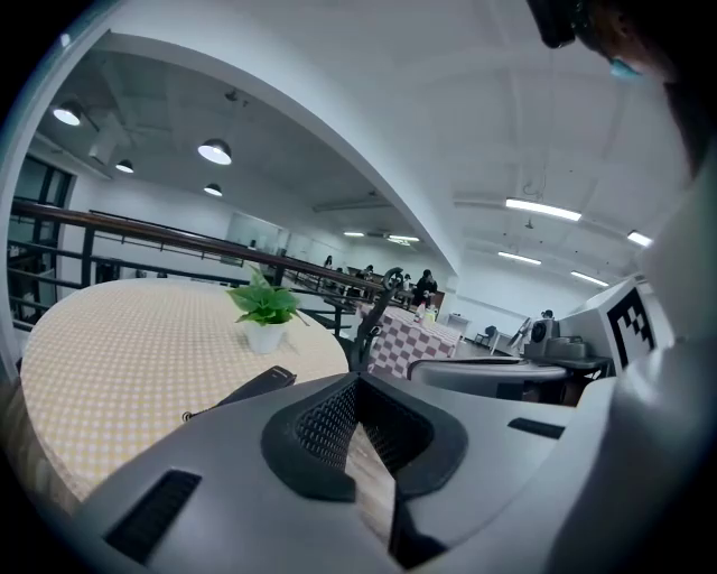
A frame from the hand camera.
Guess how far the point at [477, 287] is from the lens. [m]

In this image, the depth of the point at [477, 287] is roughly 5.02 m.

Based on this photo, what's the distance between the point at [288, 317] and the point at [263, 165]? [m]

Measured point to point, the point at [288, 317] and the point at [263, 165] are 4.80 m apart.

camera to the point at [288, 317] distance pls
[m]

The camera depth at the point at [288, 317] is 0.43 m.

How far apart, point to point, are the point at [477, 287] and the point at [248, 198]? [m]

The 3D distance between the point at [477, 287] and the point at [248, 198] comes to 7.73 m.

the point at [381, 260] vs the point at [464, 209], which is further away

Measured from the camera, the farther of the point at [381, 260] and the point at [464, 209] is the point at [381, 260].

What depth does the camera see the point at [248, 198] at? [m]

The camera's distance to the point at [248, 198] comes out to 4.05 m.

